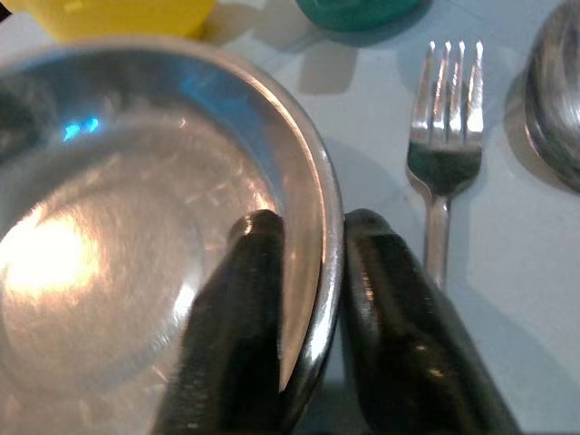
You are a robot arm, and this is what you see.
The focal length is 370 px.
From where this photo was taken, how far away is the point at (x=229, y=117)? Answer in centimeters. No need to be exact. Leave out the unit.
13
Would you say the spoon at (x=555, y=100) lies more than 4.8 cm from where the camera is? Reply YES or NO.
YES.
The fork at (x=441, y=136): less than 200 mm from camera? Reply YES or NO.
YES.
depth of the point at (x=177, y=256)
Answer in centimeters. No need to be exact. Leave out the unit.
13
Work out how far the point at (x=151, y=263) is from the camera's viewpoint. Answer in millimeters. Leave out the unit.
126
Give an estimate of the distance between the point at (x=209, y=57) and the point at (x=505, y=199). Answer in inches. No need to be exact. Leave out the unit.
4
